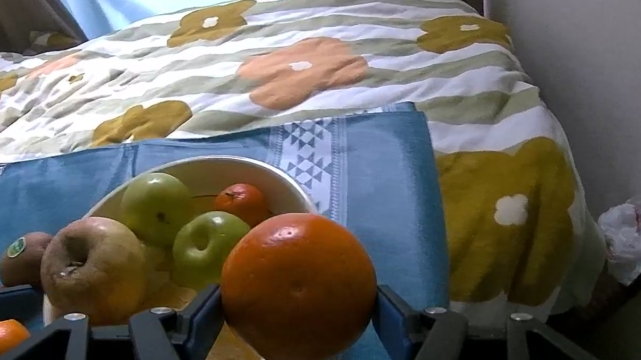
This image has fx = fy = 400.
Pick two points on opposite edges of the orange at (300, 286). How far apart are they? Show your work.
Real span ≈ 5.0 cm
Edge pixels: (249, 344), (349, 232)
Span in the image = sqrt((349 - 249)^2 + (344 - 232)^2) = 150 px
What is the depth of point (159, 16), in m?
1.235
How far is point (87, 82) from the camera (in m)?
1.023
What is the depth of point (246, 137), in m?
0.382
